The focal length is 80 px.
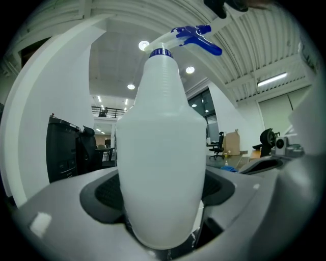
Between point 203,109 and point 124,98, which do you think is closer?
point 203,109

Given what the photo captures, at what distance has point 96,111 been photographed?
183.41 inches

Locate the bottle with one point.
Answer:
(162, 153)

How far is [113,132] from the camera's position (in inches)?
187.09

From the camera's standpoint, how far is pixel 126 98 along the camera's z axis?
20.952ft

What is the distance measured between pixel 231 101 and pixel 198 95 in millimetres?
3154

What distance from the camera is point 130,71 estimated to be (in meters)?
4.001

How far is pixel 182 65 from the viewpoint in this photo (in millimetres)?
3670

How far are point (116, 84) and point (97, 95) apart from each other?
7.501ft

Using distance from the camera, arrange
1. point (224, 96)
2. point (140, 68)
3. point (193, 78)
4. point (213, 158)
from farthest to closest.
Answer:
point (193, 78)
point (140, 68)
point (224, 96)
point (213, 158)

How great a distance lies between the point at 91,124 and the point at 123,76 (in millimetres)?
3772

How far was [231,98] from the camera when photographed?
7.117ft

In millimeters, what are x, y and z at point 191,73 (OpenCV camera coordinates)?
(1926, -3710, 4225)

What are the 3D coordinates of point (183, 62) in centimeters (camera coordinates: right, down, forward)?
(116.9, -383.4, 345.9)

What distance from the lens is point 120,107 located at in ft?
24.048

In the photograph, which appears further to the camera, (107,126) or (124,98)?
(124,98)

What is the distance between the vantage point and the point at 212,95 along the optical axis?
12.773 ft

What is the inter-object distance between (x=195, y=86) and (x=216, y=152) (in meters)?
4.348
